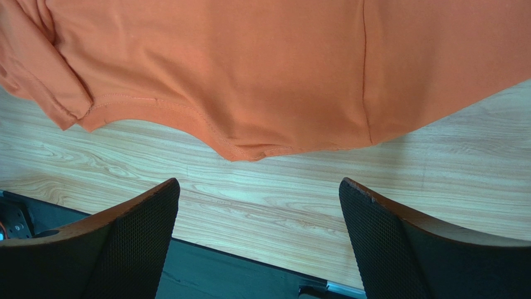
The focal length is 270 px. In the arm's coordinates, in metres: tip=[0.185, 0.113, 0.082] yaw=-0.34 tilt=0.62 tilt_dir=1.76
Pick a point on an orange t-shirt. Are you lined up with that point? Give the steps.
Orange t-shirt: at (283, 77)
Going straight down, the gripper lands at: (292, 140)
Offset right in the image ≈ -0.009 m
Offset up in the image ≈ 0.049 m
Image right, in the arm's axes = (cos(yaw), sin(yaw)) = (cos(-0.34), sin(-0.34)) = (0.943, -0.333)
Image up, in the arm's axes = (-sin(yaw), cos(yaw)) = (0.333, 0.943)
Move = offset right · image right + offset up · image up = -0.009 · (0.943, -0.333) + 0.049 · (0.333, 0.943) = (0.008, 0.049) m
New position = tip + move = (0.185, 0.113) + (0.008, 0.049) = (0.193, 0.162) m
Length of the move = √(0.008² + 0.049²) = 0.050 m
Lined up (within 0.02 m)? 0.050 ≥ 0.02, so no
